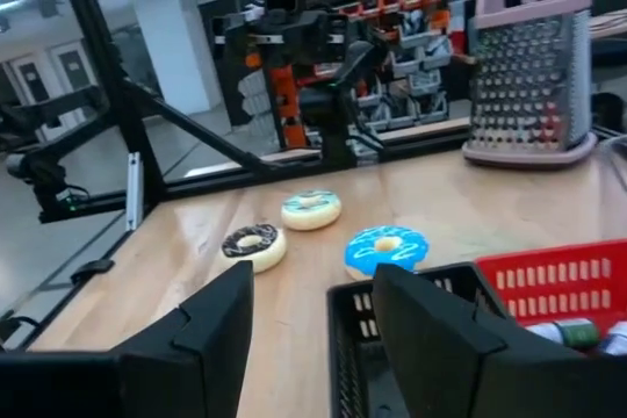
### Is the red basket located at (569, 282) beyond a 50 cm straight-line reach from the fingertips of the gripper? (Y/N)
N.

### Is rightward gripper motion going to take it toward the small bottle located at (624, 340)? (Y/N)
Y.

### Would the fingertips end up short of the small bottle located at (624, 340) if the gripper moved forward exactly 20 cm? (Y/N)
N.

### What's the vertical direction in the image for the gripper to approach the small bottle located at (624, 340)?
down

